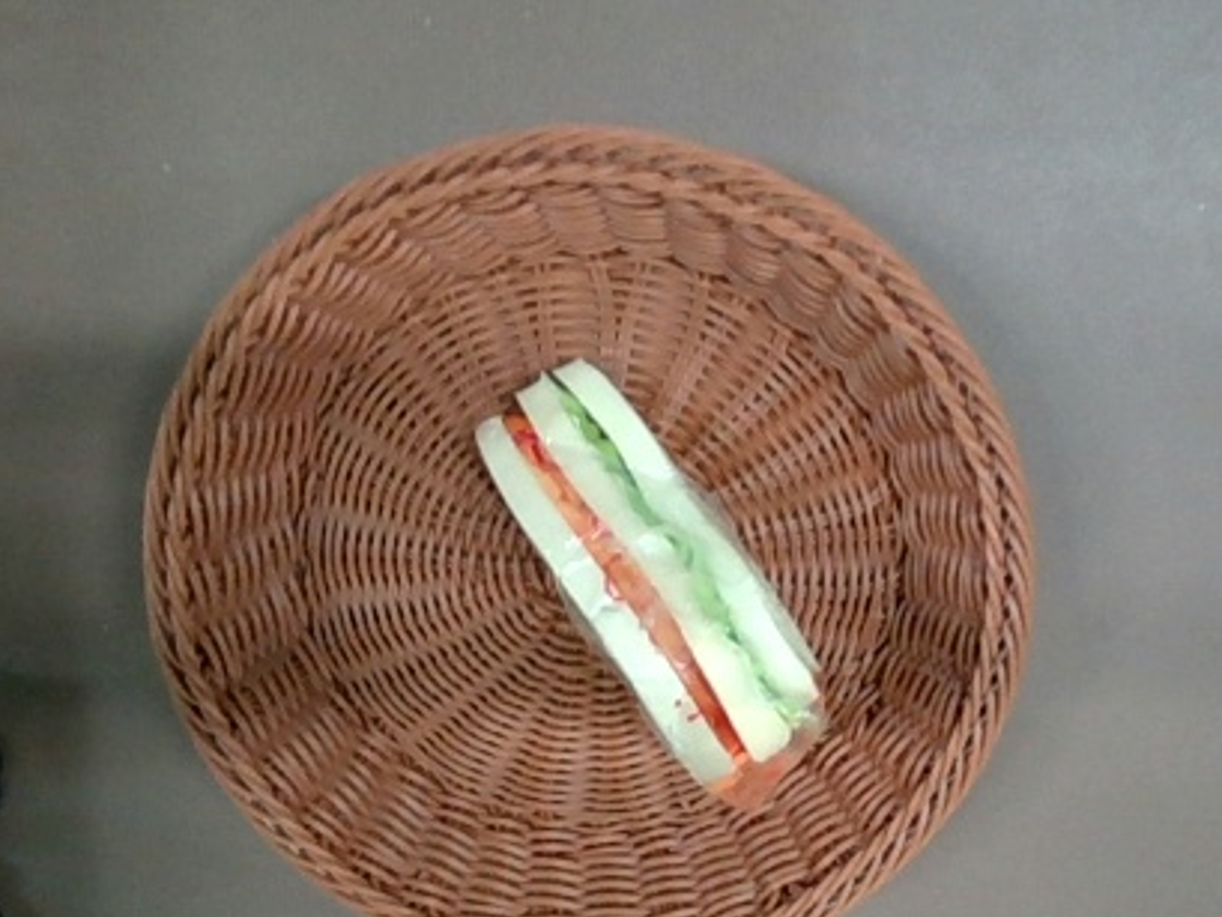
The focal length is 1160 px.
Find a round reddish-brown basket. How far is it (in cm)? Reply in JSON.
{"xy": [318, 730], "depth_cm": 42.5}
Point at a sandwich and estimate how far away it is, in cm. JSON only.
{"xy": [646, 577], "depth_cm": 34.4}
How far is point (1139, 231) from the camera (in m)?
0.402
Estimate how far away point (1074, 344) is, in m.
0.413
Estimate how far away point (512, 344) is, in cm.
39.7
